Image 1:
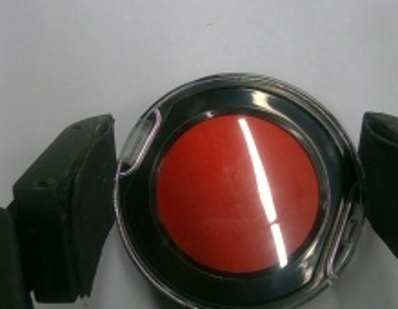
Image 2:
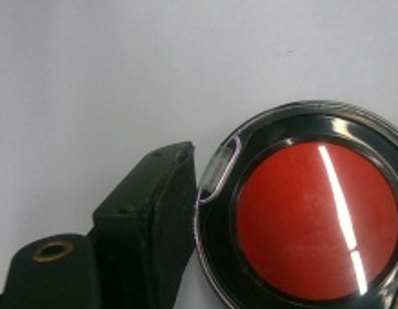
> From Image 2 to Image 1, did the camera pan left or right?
right
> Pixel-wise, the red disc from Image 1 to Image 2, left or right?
right
